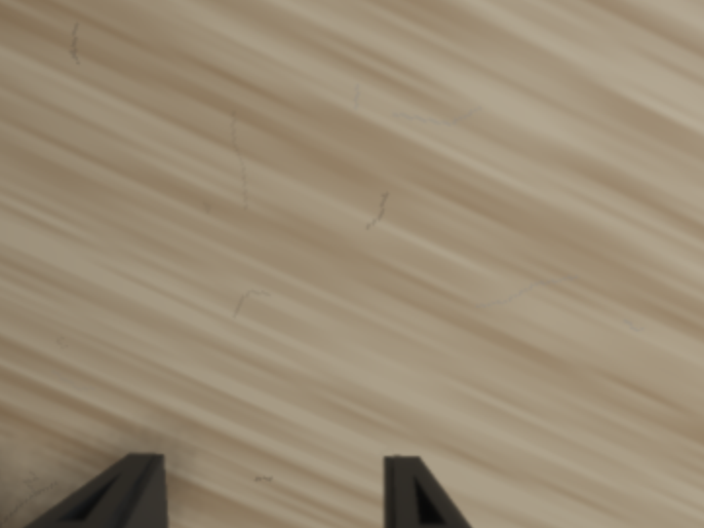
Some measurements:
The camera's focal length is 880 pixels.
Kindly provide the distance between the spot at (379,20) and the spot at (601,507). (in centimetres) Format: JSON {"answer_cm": 12.4}
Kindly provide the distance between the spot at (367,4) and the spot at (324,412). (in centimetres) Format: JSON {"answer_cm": 9.2}
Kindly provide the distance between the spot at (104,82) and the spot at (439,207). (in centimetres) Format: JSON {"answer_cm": 7.7}
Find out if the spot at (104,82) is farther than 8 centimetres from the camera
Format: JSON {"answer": true}
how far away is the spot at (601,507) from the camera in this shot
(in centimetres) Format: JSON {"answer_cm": 21.0}
